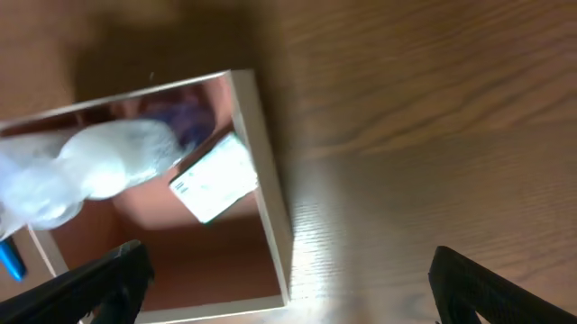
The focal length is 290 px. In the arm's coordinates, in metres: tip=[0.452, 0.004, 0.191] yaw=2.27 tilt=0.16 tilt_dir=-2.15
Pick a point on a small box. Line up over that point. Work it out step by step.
Small box: at (221, 259)
Going straight down, the gripper lands at: (296, 140)
Error right in the picture ≈ -0.082 m
Error up in the picture ≈ -0.138 m
Picture right, in the arm's axes = (cos(yaw), sin(yaw)) = (cos(2.27), sin(2.27)) = (-0.644, 0.765)
Picture up, in the arm's axes = (-sin(yaw), cos(yaw)) = (-0.765, -0.644)
Move = error right * picture right + error up * picture up = -0.082 * (-0.644, 0.765) + (-0.138) * (-0.765, -0.644) = (0.158, 0.026) m
Target = tip + move = (0.452, 0.004) + (0.158, 0.026) = (0.610, 0.030) m
Length of the move = sqrt(0.158^2 + 0.026^2) = 0.160 m
Lined up before the move (within 0.02 m)? 0.160 >= 0.02, so no
